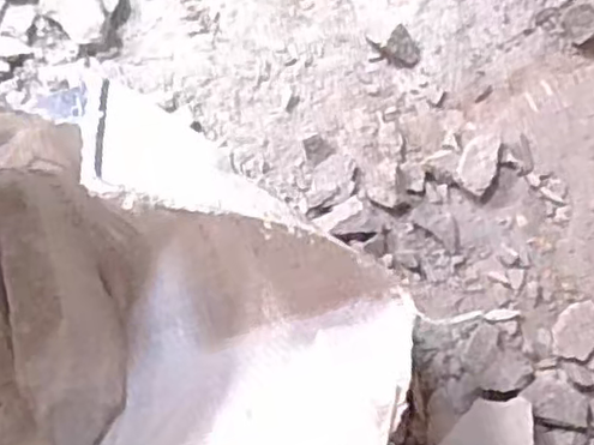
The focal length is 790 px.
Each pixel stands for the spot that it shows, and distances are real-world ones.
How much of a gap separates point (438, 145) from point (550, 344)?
0.567 feet

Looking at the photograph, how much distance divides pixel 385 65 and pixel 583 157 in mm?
174

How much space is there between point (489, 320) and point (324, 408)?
20.4 centimetres

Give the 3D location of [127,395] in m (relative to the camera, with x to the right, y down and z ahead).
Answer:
(-0.110, 0.113, 0.542)

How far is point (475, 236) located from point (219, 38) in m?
0.26

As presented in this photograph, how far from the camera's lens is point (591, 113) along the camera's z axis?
0.61 metres

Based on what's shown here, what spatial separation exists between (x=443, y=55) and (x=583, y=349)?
0.829 ft

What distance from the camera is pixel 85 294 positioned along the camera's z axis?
21.16 inches

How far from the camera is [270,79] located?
24.77 inches

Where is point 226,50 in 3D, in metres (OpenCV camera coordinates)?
(-0.056, -0.141, 0.640)

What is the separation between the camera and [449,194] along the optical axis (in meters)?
0.60

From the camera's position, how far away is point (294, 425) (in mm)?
416

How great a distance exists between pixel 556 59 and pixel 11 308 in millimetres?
443

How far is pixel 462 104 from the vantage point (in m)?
0.62

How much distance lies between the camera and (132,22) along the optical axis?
25.58 inches

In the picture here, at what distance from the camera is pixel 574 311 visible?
57.8 cm

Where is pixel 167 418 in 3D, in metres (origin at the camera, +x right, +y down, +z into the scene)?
(-0.079, 0.120, 0.508)

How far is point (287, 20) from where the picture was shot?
0.64 m
